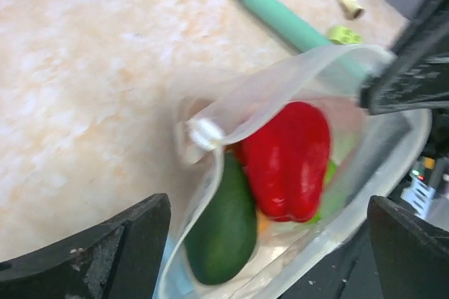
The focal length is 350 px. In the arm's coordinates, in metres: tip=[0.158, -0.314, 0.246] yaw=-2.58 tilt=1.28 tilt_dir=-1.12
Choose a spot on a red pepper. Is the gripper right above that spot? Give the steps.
Red pepper: pixel (284, 160)
Where the gripper would land: (211, 243)
Offset right in the image ~ 0.046 m
Offset up in the image ~ 0.058 m
Image right, in the arm's axes = (cos(yaw), sin(yaw)) = (cos(-2.58), sin(-2.58)) = (-0.846, -0.533)
Image up, in the arm's axes = (-sin(yaw), cos(yaw)) = (0.533, -0.846)
Move = offset right * image right + offset up * image up = 0.046 * (-0.846, -0.533) + 0.058 * (0.533, -0.846) = (-0.008, -0.074) m
Target = tip + move = (0.158, -0.314) + (-0.008, -0.074) = (0.150, -0.388) m
Length of the move = sqrt((-0.008)**2 + (-0.074)**2) = 0.074 m
Lined up (within 0.02 m)? 0.074 >= 0.02, so no
